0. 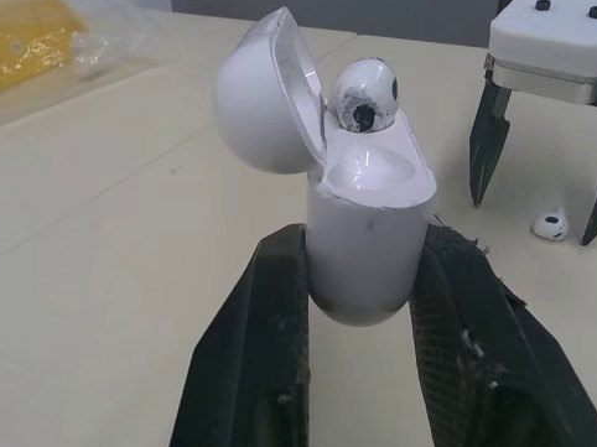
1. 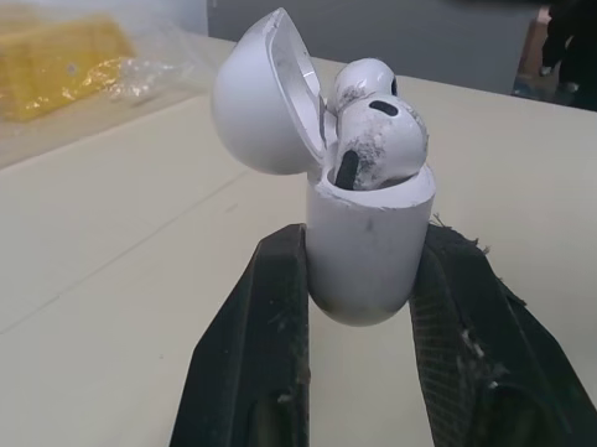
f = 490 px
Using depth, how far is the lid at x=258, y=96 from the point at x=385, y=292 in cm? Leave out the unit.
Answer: 3.8
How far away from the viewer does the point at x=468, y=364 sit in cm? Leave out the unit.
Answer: 6.2
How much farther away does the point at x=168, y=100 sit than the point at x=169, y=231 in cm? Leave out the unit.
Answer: 19.9
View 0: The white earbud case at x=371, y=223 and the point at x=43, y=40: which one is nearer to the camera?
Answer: white earbud case at x=371, y=223
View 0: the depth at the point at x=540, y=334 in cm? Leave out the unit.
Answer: 6.5
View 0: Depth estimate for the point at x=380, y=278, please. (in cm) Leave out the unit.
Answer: 7.8
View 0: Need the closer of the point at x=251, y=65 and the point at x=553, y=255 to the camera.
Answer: point at x=251, y=65
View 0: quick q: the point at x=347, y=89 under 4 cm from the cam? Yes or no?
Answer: No.
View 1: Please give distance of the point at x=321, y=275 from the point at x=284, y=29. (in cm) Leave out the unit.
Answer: 4.2
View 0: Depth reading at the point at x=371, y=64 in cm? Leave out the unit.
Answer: 8.0
